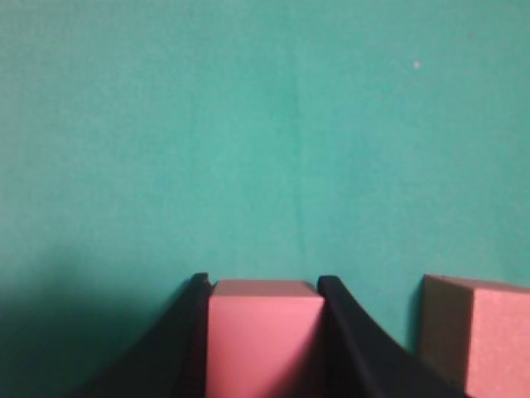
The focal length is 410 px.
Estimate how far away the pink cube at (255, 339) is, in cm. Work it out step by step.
Real size ≈ 2.8 cm
Edge pixels: (208, 338), (319, 341)
Size in the image = √((319 − 208)² + (341 − 338)²) = 111 px
Distance from the camera = focal length × real size ÷ size in the image = 410 × 2.8 ÷ 111 = 10.3 cm
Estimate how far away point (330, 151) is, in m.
0.138
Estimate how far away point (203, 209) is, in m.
0.134
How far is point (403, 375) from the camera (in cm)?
7.1
